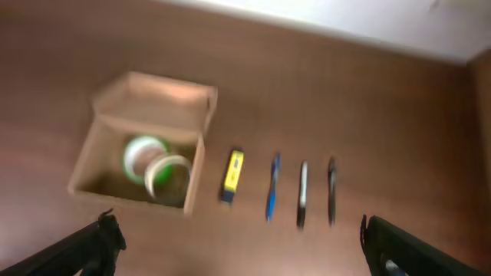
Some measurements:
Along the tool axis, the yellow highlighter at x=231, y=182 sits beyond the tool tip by 35.5 centimetres.
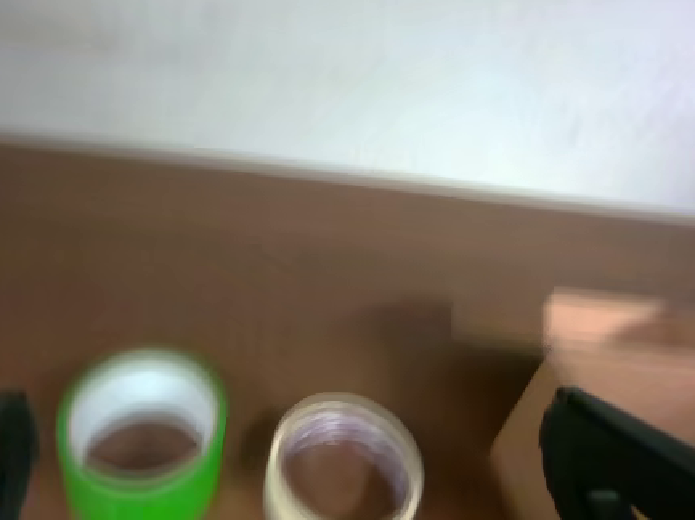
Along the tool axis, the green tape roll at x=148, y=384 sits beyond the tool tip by 17.8 centimetres.
